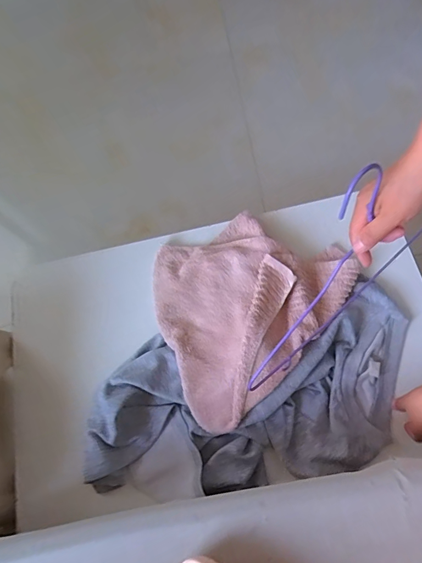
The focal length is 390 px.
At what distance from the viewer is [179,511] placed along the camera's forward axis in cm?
36.7

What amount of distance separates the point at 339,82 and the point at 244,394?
4.895ft

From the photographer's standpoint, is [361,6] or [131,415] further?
[361,6]

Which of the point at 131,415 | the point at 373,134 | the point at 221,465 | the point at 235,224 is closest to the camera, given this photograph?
the point at 221,465

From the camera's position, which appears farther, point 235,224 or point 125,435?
point 235,224

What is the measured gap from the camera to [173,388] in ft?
1.903

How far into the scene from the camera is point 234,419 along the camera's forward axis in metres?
0.528

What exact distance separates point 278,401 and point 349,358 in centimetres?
13.2

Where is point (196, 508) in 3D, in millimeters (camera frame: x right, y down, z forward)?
(-13, 224, 367)

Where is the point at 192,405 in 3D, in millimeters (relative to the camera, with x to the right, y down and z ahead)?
(-25, 183, 556)

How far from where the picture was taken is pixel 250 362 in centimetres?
53.6

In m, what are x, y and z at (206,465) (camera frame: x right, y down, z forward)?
(-0.005, 0.262, 0.531)

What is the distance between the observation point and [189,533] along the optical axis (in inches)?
13.76

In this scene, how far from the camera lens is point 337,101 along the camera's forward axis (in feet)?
5.184

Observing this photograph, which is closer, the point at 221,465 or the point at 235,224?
the point at 221,465

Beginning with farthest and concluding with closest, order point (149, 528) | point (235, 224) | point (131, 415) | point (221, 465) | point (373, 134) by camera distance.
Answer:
point (373, 134), point (235, 224), point (131, 415), point (221, 465), point (149, 528)

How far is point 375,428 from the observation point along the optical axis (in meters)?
0.537

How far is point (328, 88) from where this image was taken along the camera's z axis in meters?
1.570

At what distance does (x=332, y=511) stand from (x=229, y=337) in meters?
0.286

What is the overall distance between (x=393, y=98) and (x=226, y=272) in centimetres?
129.2

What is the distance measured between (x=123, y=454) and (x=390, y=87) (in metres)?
1.601

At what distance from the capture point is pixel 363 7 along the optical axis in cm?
167.9

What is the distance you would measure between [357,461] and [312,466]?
0.066 metres
